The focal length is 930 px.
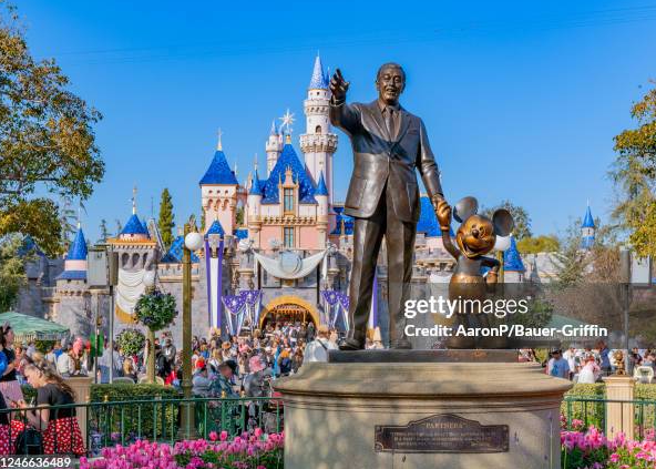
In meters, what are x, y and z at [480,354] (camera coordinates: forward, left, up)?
(5.97, -0.98, -0.77)

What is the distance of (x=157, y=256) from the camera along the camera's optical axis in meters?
51.2

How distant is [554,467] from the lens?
19.3 feet

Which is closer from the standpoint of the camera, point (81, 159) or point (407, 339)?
point (407, 339)

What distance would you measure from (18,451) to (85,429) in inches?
31.9

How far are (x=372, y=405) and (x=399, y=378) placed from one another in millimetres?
225

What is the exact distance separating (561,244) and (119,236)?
79.8 feet

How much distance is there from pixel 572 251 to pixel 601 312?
8.98 metres

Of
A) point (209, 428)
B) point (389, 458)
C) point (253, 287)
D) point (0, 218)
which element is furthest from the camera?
point (253, 287)

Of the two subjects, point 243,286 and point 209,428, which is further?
point 243,286

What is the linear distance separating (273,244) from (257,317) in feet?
17.9

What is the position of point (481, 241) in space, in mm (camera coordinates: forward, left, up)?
(6451, -1063, -46)

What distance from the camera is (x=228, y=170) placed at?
52.6 metres

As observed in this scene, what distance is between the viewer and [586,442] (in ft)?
23.4

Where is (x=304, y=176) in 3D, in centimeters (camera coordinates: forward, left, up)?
(5248, 134, 324)

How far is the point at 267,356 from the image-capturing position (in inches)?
848

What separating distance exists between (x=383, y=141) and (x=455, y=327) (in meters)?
1.43

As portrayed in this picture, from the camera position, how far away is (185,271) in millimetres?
12551

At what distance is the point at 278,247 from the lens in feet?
163

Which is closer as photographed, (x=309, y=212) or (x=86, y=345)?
(x=86, y=345)

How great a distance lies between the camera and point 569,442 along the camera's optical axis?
7127 millimetres

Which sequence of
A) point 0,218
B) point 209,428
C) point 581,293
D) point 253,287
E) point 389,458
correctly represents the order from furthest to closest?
point 253,287 → point 581,293 → point 0,218 → point 209,428 → point 389,458

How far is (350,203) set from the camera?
6.72m
